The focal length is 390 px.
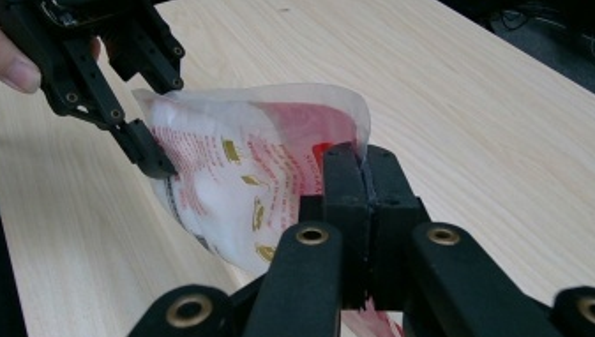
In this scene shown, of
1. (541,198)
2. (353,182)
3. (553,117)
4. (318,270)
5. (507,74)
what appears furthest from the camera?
(507,74)

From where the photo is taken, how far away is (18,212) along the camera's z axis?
341 mm

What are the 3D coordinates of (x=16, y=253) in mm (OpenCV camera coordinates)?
(-221, 67, 319)

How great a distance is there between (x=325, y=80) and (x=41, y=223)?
30.9 cm

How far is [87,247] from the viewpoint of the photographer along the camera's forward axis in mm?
321

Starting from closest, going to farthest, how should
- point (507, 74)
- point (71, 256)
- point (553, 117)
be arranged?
point (71, 256)
point (553, 117)
point (507, 74)

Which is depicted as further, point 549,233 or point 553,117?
point 553,117

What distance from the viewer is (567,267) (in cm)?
30.6

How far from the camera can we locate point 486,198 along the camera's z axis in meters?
0.347

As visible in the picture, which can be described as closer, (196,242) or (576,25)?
(196,242)

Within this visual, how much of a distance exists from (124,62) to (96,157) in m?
0.154

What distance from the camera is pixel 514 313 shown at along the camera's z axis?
0.170 ft

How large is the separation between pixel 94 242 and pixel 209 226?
0.164 meters

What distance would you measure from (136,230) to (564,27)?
1.911 metres

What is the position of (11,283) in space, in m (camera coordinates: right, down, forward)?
(-0.269, 0.108, 0.384)

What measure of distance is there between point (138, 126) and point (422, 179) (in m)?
0.254

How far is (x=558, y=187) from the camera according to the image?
35.4cm

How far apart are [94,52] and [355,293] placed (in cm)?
24.0

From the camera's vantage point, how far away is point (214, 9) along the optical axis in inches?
21.21

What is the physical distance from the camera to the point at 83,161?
1.230 ft

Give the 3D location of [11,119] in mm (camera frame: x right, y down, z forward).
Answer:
(-293, -51, 409)

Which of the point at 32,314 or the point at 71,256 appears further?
the point at 71,256

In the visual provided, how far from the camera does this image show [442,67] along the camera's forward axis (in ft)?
1.526
